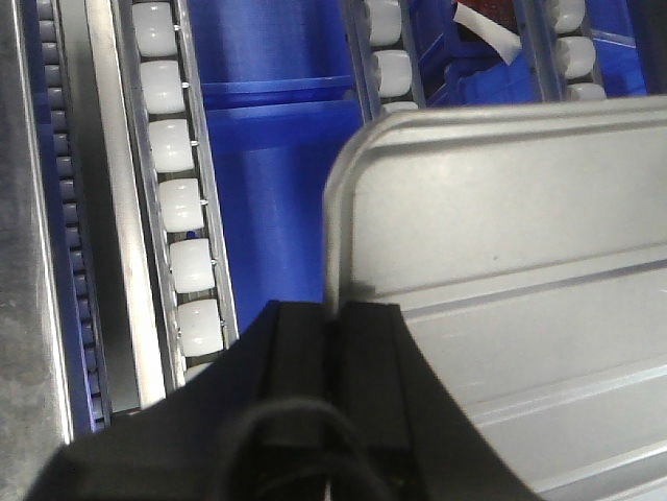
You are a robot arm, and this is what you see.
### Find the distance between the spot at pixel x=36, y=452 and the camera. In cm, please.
~24.9cm

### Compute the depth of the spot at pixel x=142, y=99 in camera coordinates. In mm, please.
~292mm

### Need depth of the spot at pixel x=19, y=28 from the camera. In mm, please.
~289mm

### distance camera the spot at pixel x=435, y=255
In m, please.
~0.141m

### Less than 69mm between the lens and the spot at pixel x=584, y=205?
no

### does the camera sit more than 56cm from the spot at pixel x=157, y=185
no

